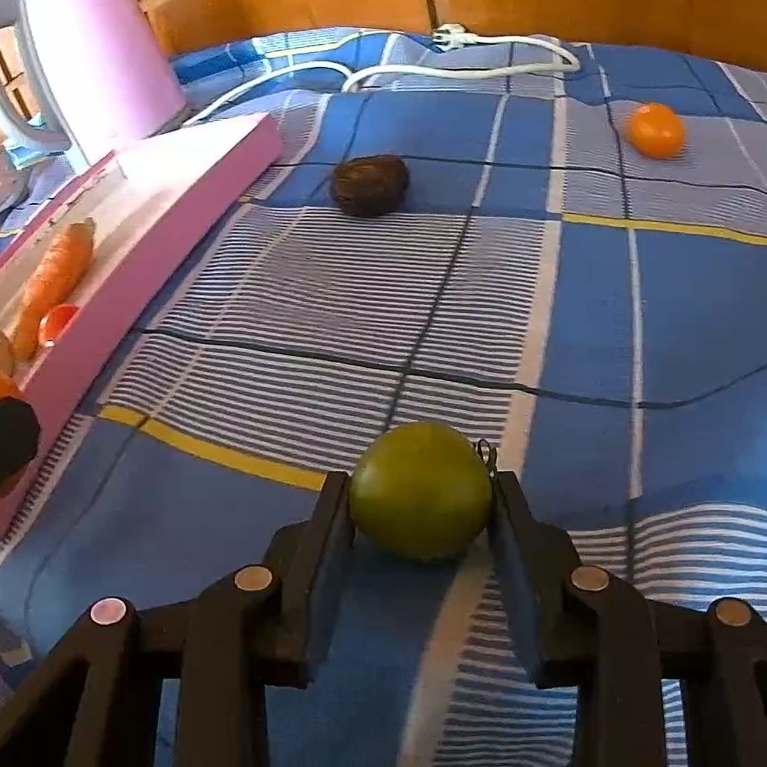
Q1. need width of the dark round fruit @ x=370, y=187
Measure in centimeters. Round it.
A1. around 4 centimeters

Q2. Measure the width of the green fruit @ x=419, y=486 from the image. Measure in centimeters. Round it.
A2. around 3 centimeters

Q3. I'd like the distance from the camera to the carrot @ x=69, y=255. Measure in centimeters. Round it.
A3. around 24 centimeters

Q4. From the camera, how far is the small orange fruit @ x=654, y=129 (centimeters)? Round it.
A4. around 24 centimeters

